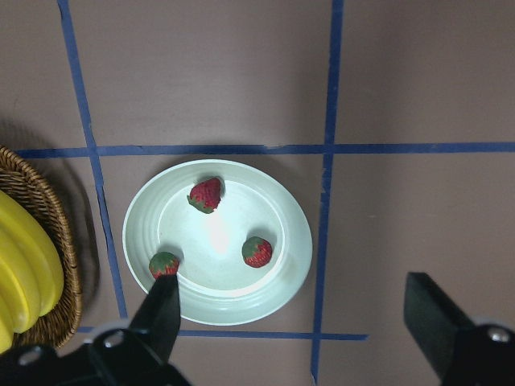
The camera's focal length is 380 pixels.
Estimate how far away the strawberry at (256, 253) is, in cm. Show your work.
Real size ≈ 3.1 cm
Opposite edges: (256, 236), (256, 267)
Size in the image = 267 - 236 = 31 px
Distance from the camera = focal length × real size / size in the image = 380 × 3.1 / 31 = 38.0 cm
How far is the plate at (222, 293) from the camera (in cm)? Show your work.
Real size ≈ 19.3 cm
Opposite edges: (141, 189), (295, 293)
Size in the image = √((295 - 141)² + (293 - 189)²) = 186 px
Distance from the camera = focal length × real size / size in the image = 380 × 19.3 / 186 = 39.4 cm
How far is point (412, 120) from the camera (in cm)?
35.1
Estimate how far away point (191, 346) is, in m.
0.473
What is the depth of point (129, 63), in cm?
34.6
